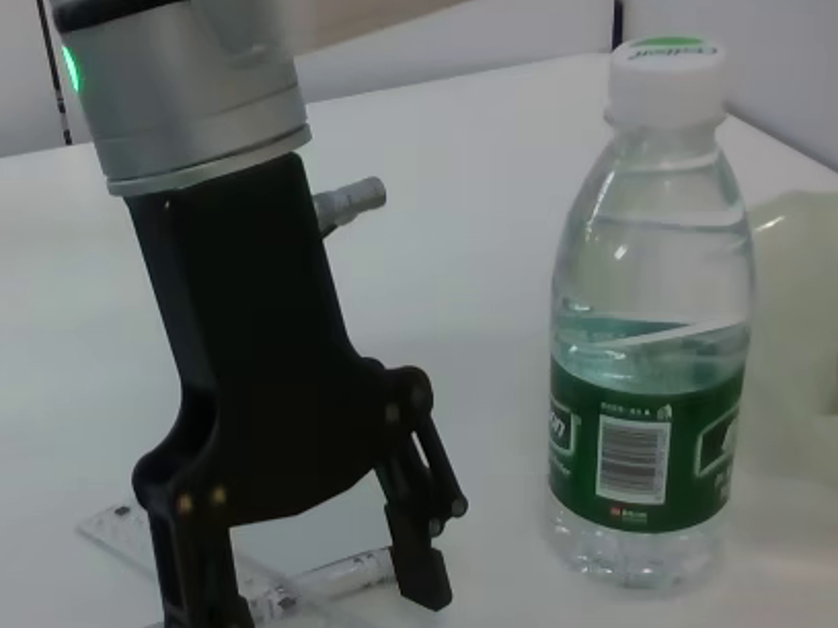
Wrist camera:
Give me the longest visible dimension of the upright bottle.
177 millimeters
